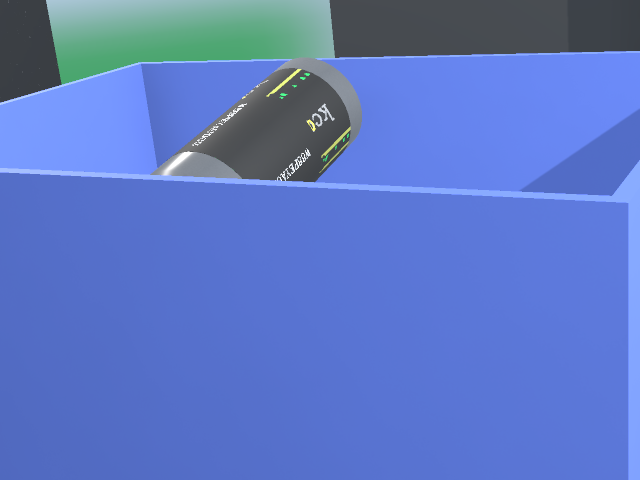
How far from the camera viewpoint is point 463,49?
761 mm

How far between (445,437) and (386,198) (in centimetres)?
8.6

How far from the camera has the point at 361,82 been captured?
0.592m

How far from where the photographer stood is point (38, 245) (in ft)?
1.316

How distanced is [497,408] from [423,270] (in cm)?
5.2

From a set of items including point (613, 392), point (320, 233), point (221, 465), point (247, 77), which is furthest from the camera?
point (247, 77)

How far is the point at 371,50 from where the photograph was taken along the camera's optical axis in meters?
0.809

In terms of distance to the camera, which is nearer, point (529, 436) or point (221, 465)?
point (529, 436)

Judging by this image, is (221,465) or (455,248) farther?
(221,465)

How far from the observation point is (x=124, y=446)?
41.7cm

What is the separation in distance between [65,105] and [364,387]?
1.113 feet

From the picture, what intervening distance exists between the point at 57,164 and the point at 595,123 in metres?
0.319

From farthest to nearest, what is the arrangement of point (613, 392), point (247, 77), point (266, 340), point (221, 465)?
point (247, 77)
point (221, 465)
point (266, 340)
point (613, 392)

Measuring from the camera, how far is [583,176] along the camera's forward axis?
54.7 centimetres

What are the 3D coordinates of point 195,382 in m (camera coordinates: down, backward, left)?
(0.056, -0.385, 0.049)

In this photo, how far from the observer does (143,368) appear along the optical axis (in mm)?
396

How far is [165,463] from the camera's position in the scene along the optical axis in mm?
408

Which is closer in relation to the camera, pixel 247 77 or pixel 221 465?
pixel 221 465

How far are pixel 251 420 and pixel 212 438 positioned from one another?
0.076 ft

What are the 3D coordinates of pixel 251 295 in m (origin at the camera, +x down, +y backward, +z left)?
(0.020, -0.357, 0.025)

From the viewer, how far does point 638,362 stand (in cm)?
31.1

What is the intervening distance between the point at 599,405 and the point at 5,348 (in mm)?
259

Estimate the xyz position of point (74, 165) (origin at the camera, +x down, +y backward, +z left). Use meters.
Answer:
(-0.047, -0.616, 0.154)
